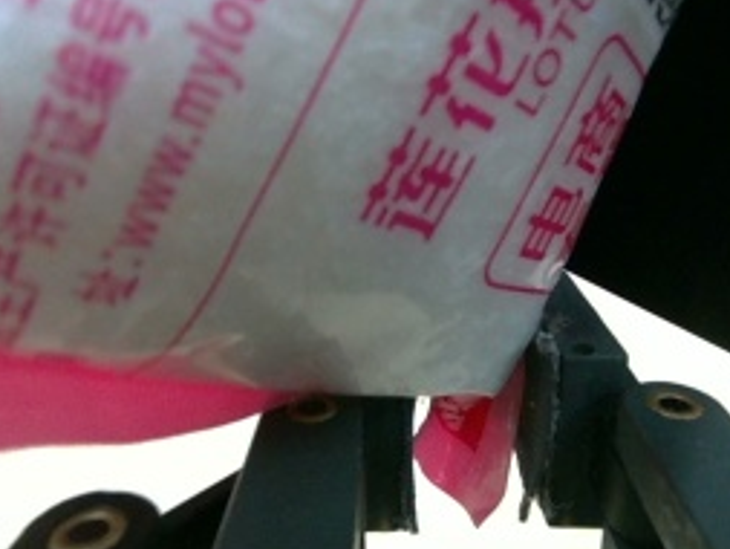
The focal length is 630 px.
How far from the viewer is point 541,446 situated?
0.267ft

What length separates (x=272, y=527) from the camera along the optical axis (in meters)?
0.057

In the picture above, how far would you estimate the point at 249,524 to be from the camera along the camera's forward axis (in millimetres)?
58

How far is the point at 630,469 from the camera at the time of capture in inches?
2.88

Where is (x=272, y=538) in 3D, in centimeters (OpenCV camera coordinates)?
(-0.8, 2.3, 5.6)

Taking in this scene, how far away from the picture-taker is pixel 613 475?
7.7 cm

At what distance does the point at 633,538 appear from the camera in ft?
0.246

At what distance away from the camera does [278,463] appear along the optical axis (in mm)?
65

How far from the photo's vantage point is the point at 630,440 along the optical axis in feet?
0.240

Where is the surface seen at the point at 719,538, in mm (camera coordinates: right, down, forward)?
(34, 25, 57)

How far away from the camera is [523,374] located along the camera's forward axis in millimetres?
86

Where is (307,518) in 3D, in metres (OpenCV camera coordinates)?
(-0.005, 0.022, 0.058)
